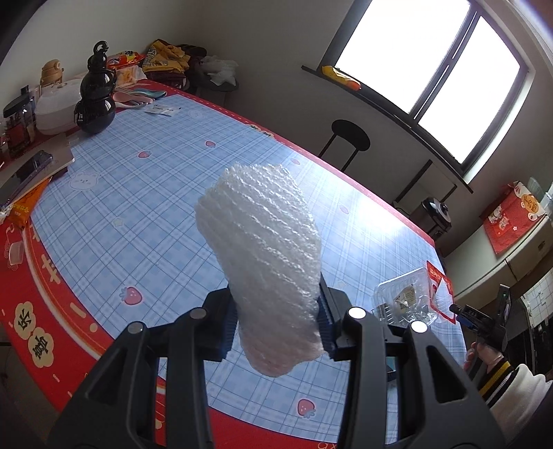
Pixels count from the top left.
Prompt: Report the depth value at pixel (293, 263). Report lengths in cm.
Response: approximately 9.0 centimetres

Prompt: Calculate the distance from pixel (293, 263) to pixel (315, 89). Report lengths in cm.
Response: approximately 130.7 centimetres

Prompt: Is pixel (293, 200) more in the foreground than pixel (235, 76)? Return a boolean.
Response: true

Prompt: For pixel (315, 89) and pixel (201, 187), which is farther from the camera?
Response: pixel (315, 89)

Prompt: How far back from the lens is pixel (280, 179) (cm)?
Response: approximately 10.7 centimetres

Prompt: What's the range from the camera to pixel (167, 299) (cm)?
Response: approximately 22.2 centimetres

Prompt: Can you estimate how far pixel (235, 76) is from pixel (280, 179) (cm)?
Response: approximately 137.2 centimetres

Prompt: Can you measure pixel (201, 187) to pixel (167, 299) (cm)?
Response: approximately 21.1 centimetres

